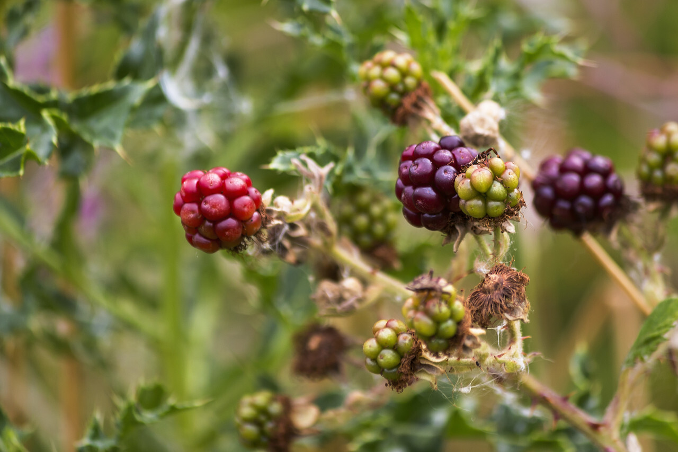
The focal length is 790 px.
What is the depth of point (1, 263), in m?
0.24
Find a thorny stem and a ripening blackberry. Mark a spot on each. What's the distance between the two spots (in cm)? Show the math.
Thorny stem: pixel (531, 175), depth ≈ 17.0 cm
Ripening blackberry: pixel (578, 191), depth ≈ 16.3 cm
Gap in the image plane ≈ 0.9 cm
Depth gap = 17.0 − 16.3 = 0.7 cm
Straight-line distance = √(gap in the image plane² + depth gap²) = √(0.9² + 0.7²) = 1.1 cm
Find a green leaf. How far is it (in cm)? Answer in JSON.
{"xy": [134, 417], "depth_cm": 17.2}
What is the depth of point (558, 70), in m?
0.20
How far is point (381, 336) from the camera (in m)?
0.14
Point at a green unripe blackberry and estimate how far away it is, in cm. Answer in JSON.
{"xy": [434, 312], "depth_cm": 13.3}
